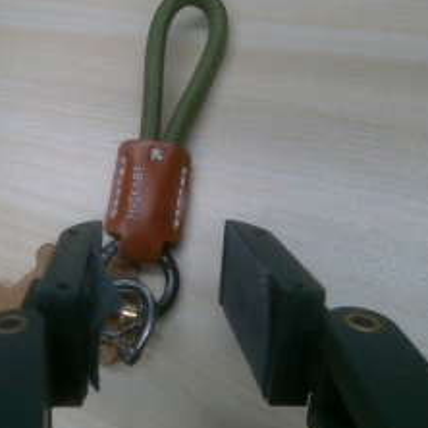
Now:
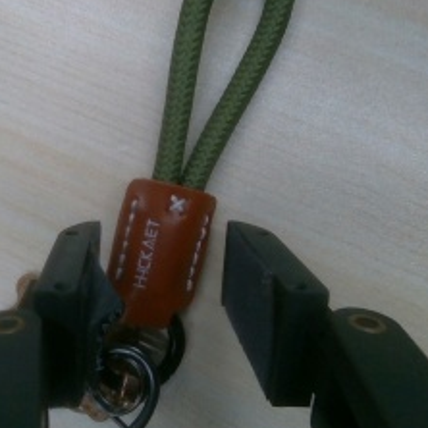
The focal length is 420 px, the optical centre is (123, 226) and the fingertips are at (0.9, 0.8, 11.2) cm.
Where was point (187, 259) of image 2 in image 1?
[172, 199]
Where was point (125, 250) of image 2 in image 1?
[119, 195]
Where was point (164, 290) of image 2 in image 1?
[153, 222]
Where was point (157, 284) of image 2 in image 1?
[146, 217]
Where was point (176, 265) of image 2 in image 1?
[162, 203]
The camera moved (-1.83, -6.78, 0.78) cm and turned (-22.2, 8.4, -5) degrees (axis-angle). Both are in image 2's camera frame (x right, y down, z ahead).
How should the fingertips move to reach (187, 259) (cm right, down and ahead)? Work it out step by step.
Same point in image 1: (172, 199)
Lens distortion: small
With the camera's turn undone = (172, 199) rotated by (22.2, -8.4, 5) degrees = (121, 25)
Parallax in y = 25 − 259 = -234 px
Pixels from centre = 25 − 226 = -201 px
Depth = (focal length × move down − pixels from centre × move ahead) ÷ parallax = (420 × (-6.78) − (-201) × 0.78) ÷ (-234) = (-2847.6 − (-156.78)) ÷ (-234) = -2690.82 ÷ (-234) = 11.5 cm
Right of the camera = (x − centre x) × depth ÷ focal length = (187 − 123) × 11.5 ÷ 420 = 1.8 cm
Down from the camera = (y − centre y) × depth ÷ focal length = (259 − 226) × 11.5 ÷ 420 = 0.9 cm
From the fingertips = (right, down, depth) − fingertips = (1.8, 0.9, 11.5) − (0.9, 0.8, 11.2) = (0.9, 0.1, 0.3) cm
If I closed now, would that point be between the fingertips? yes
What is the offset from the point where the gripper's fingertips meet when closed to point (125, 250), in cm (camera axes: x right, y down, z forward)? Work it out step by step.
Same point in image 1: (119, 195)
Lens distortion: small
With the camera's turn undone = (119, 195) rotated by (22.2, -8.4, 5) degrees = (63, 12)
Parallax in y = 12 − 250 = -238 px
Pixels from centre = 12 − 226 = -214 px
Depth = (focal length × move down − pixels from centre × move ahead) ÷ parallax = (420 × (-6.78) − (-214) × 0.78) ÷ (-238) = (-2847.6 − (-166.92)) ÷ (-238) = -2680.68 ÷ (-238) = 11.3 cm
Right of the camera = (x − centre x) × depth ÷ focal length = (125 − 123) × 11.3 ÷ 420 = 0.1 cm
Down from the camera = (y − centre y) × depth ÷ focal length = (250 − 226) × 11.3 ÷ 420 = 0.6 cm
From the fingertips = (right, down, depth) − fingertips = (0.1, 0.6, 11.3) − (0.9, 0.8, 11.2) = (-0.8, -0.2, 0.1) cm
If I closed now, would that point be between the fingertips? yes
